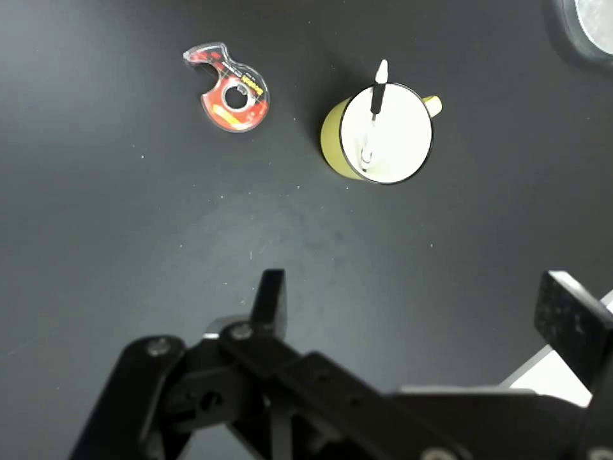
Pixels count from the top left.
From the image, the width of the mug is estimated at 11.0 cm.
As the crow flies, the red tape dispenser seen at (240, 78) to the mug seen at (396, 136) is 16.4 cm.
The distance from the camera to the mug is 45.0 cm.
